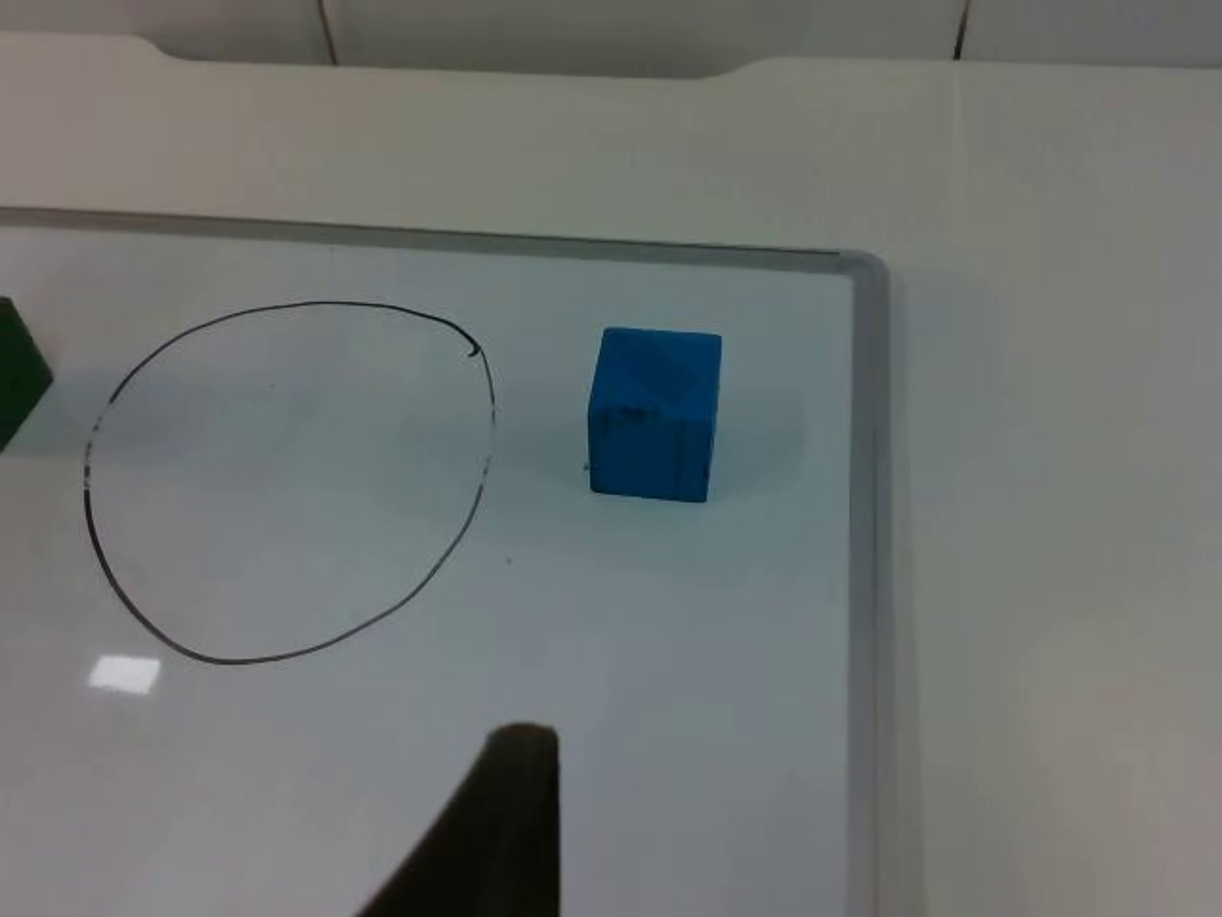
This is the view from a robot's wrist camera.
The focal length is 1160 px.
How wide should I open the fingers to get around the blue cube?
The real-world width of the blue cube is close to 4.9 centimeters.
